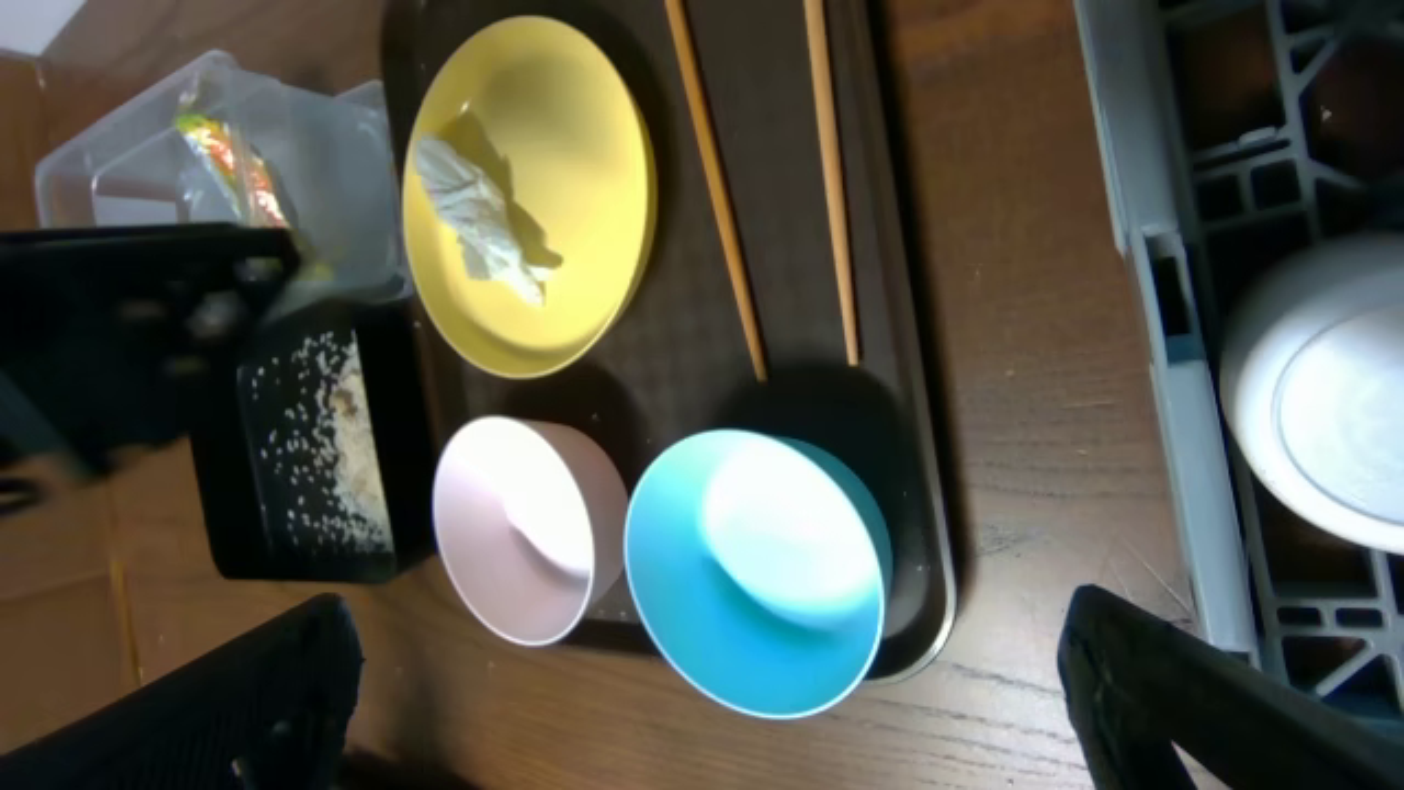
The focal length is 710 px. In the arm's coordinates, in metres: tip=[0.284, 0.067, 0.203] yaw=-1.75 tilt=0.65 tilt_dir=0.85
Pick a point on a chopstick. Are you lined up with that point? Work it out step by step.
Chopstick: at (694, 91)
Going straight down, the gripper lands at: (1004, 433)
Gap right in the picture ≈ -0.136 m
Gap up in the picture ≈ 0.146 m
Picture right, in the arm's axes = (cos(yaw), sin(yaw)) = (cos(-1.75), sin(-1.75)) = (-0.178, -0.984)
Picture up, in the arm's axes = (-sin(yaw), cos(yaw)) = (0.984, -0.178)
Move = gap right × picture right + gap up × picture up = -0.136 × (-0.178, -0.984) + 0.146 × (0.984, -0.178) = (0.168, 0.108) m
Goal = tip + move = (0.284, 0.067) + (0.168, 0.108) = (0.452, 0.175) m
Length of the move = √(0.168² + 0.108²) = 0.200 m
Lined up (within 0.02 m)? 0.200 ≥ 0.02, so no
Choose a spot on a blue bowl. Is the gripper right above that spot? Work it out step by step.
Blue bowl: at (757, 549)
Going straight down, the gripper lands at: (1004, 433)
Gap right in the picture ≈ -0.103 m
Gap up in the picture ≈ -0.063 m
Picture right, in the arm's axes = (cos(yaw), sin(yaw)) = (cos(-1.75), sin(-1.75)) = (-0.178, -0.984)
Picture up, in the arm's axes = (-sin(yaw), cos(yaw)) = (0.984, -0.178)
Move = gap right × picture right + gap up × picture up = -0.103 × (-0.178, -0.984) + (-0.063) × (0.984, -0.178) = (-0.044, 0.113) m
Goal = tip + move = (0.284, 0.067) + (-0.044, 0.113) = (0.240, 0.180) m
Length of the move = √((-0.044)² + 0.113²) = 0.121 m
Lined up (within 0.02 m)? 0.121 ≥ 0.02, so no
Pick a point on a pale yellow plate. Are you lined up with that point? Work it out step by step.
Pale yellow plate: at (529, 108)
Going straight down, the gripper lands at: (1004, 433)
Gap right in the picture ≈ -0.241 m
Gap up in the picture ≈ 0.153 m
Picture right, in the arm's axes = (cos(yaw), sin(yaw)) = (cos(-1.75), sin(-1.75)) = (-0.178, -0.984)
Picture up, in the arm's axes = (-sin(yaw), cos(yaw)) = (0.984, -0.178)
Move = gap right × picture right + gap up × picture up = -0.241 × (-0.178, -0.984) + 0.153 × (0.984, -0.178) = (0.193, 0.210) m
Goal = tip + move = (0.284, 0.067) + (0.193, 0.210) = (0.477, 0.277) m
Length of the move = √(0.193² + 0.210²) = 0.285 m
Lined up (within 0.02 m)? 0.285 ≥ 0.02, so no
